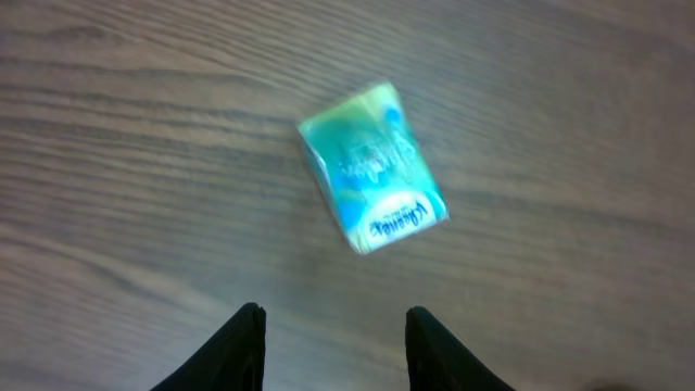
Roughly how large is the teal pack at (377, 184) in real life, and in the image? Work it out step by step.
Physical size ≈ 7.0 cm
Edges: (342, 104), (400, 237)
Apparent size = √((400 - 342)² + (237 - 104)²) = 145 px
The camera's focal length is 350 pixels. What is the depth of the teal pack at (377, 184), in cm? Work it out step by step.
Distance from the camera = focal length × physical size / apparent size = 350 × 7.0 / 145 = 16.9 cm
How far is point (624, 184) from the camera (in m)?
0.205
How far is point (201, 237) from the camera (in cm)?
19.7
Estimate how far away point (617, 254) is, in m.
0.207
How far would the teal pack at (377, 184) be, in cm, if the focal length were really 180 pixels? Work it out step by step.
Distance from the camera = focal length × physical size / apparent size = 180 × 7.0 / 145 = 8.7 cm
